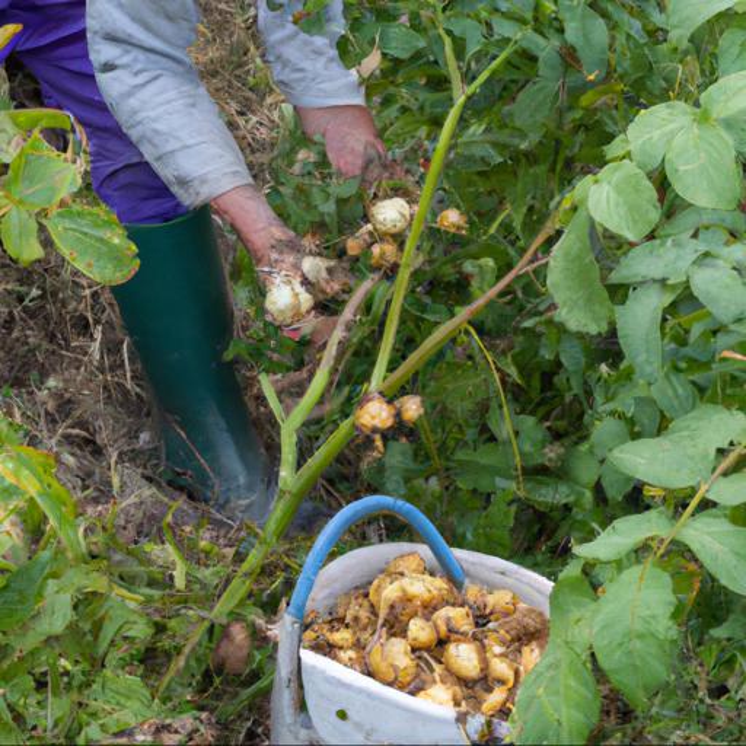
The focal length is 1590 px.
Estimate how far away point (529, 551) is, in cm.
174.3
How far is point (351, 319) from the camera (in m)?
1.617
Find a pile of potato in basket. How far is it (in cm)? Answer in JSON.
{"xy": [434, 638], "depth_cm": 139.4}
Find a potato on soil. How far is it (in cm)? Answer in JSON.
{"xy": [232, 649], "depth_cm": 154.7}
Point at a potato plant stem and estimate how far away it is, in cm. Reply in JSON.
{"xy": [331, 450], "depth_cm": 156.5}
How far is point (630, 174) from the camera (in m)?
1.270
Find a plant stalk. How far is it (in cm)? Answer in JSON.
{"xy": [423, 214], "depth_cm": 155.8}
